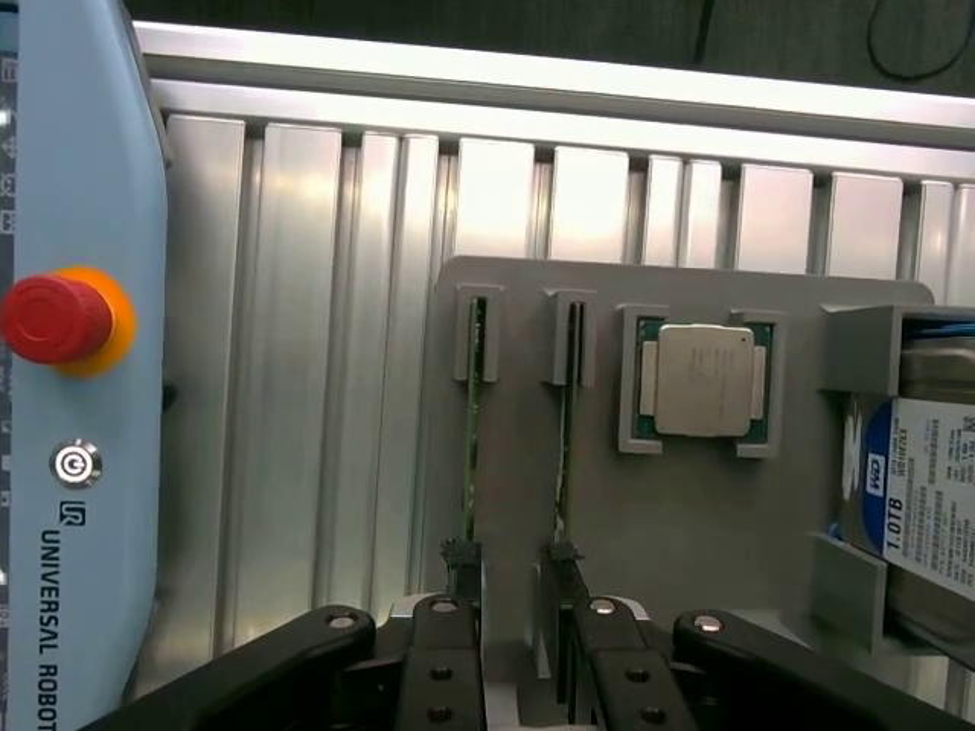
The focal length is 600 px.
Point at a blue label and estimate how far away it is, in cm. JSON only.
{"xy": [878, 430], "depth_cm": 22.2}
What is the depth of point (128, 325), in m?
0.205
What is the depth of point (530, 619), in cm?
24.4
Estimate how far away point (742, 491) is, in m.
0.247
